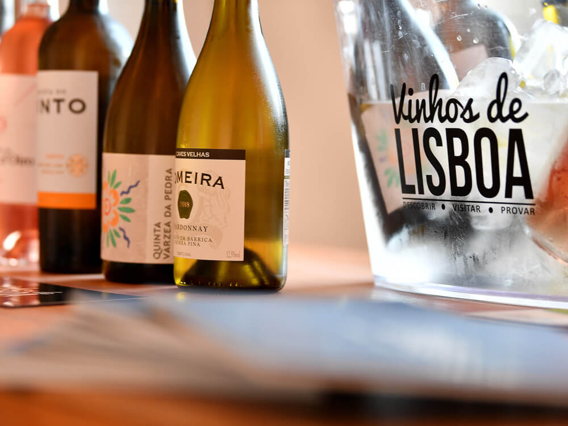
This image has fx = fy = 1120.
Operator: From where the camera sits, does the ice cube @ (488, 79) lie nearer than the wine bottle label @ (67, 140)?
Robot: yep
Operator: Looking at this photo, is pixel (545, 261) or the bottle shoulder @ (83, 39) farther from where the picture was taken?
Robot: the bottle shoulder @ (83, 39)
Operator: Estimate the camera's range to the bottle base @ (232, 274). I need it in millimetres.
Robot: 806 millimetres
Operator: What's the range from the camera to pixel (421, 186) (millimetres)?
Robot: 807 millimetres
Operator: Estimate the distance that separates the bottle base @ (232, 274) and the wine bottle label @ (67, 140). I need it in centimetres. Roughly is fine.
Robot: 20 centimetres
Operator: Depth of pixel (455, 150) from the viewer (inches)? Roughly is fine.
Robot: 31 inches
